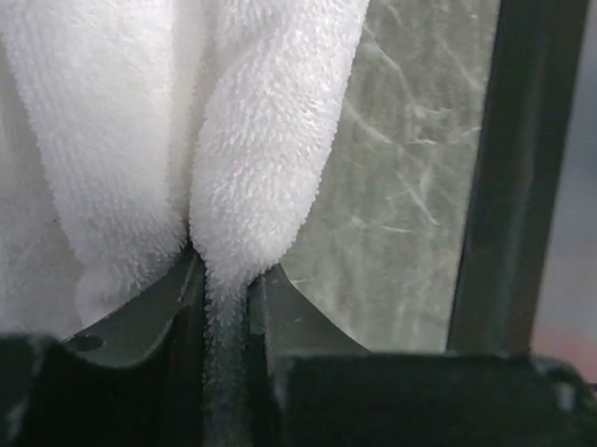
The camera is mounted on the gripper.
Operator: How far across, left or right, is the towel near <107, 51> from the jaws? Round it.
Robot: That's 1 inch to the left.
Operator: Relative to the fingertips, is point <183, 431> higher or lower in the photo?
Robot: In the photo, point <183, 431> appears lower than the fingertips.
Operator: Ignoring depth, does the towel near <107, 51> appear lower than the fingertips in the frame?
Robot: No.
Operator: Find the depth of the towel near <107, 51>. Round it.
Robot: The depth is 4 inches.
